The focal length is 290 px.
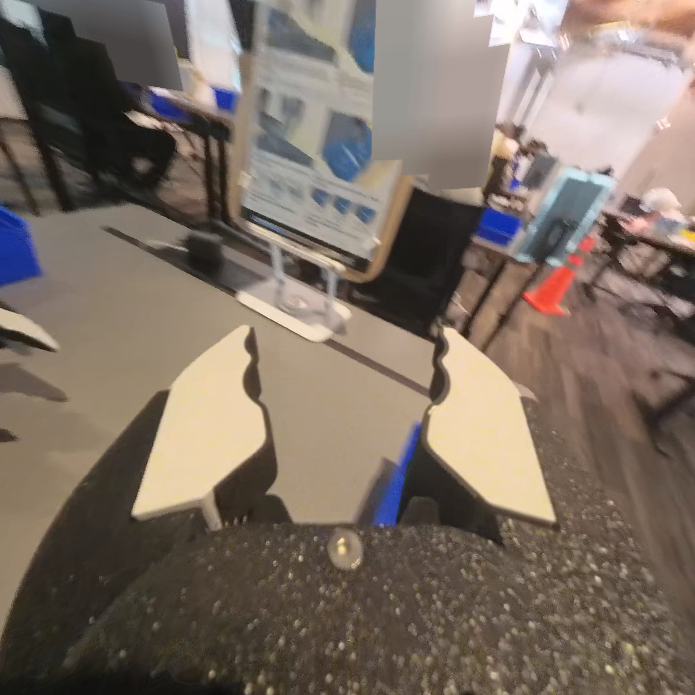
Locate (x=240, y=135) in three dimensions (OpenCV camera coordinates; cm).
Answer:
(-19.0, -37.8, 51.9)

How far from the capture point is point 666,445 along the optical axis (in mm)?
1777

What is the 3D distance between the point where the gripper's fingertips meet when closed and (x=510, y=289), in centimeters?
354.0

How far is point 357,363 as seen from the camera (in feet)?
1.91

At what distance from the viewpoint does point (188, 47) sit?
12.155ft

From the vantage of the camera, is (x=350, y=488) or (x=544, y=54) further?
(x=544, y=54)

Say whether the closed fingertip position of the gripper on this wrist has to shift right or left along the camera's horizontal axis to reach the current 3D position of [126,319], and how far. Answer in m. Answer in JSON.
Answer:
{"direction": "left", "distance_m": 0.399}

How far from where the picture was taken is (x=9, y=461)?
32.5 cm

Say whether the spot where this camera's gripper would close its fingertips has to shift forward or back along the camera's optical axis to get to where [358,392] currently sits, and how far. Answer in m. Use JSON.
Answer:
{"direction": "forward", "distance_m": 0.379}

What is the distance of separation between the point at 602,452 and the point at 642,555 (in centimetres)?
213.3

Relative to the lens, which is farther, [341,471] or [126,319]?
[126,319]

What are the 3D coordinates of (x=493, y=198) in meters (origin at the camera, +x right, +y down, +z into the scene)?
(1.789, -1.825, 3.572)

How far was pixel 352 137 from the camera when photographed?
44.4cm

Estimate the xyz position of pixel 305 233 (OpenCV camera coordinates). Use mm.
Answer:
(-77, -208, 531)

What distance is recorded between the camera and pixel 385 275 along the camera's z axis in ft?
4.70

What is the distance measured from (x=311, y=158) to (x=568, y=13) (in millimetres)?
6655

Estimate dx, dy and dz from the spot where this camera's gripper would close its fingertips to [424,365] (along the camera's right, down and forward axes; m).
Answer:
(0.166, 0.048, 0.481)

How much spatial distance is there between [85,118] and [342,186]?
7.994ft

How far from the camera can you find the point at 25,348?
0.44 metres

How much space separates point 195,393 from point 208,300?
0.60 metres

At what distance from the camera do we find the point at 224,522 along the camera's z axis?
0.213 feet

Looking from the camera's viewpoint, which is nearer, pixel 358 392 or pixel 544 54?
pixel 358 392

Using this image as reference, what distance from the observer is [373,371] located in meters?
0.57

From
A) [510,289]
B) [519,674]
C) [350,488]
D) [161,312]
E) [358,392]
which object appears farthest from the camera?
[510,289]

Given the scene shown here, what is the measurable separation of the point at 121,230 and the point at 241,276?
35.1 cm

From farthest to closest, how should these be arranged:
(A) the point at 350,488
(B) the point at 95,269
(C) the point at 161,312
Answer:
(B) the point at 95,269 → (C) the point at 161,312 → (A) the point at 350,488

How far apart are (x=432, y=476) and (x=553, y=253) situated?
132.5 cm
